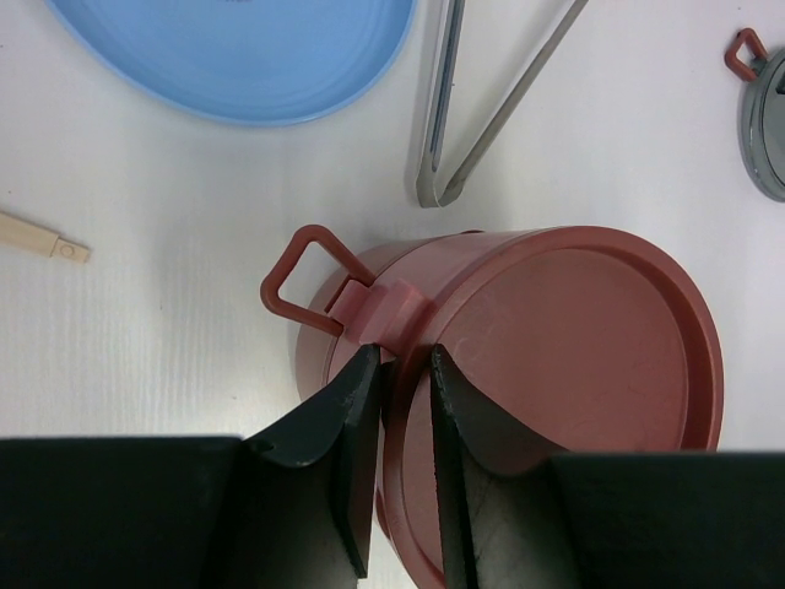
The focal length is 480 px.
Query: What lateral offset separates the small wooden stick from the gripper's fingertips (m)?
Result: left by 0.187 m
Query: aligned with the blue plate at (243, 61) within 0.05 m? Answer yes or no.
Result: no
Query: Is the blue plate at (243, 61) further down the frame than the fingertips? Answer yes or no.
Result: no
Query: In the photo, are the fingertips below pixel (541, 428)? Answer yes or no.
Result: no
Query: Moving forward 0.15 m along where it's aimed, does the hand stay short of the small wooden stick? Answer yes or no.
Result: no
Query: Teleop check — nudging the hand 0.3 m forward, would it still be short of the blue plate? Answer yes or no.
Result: no
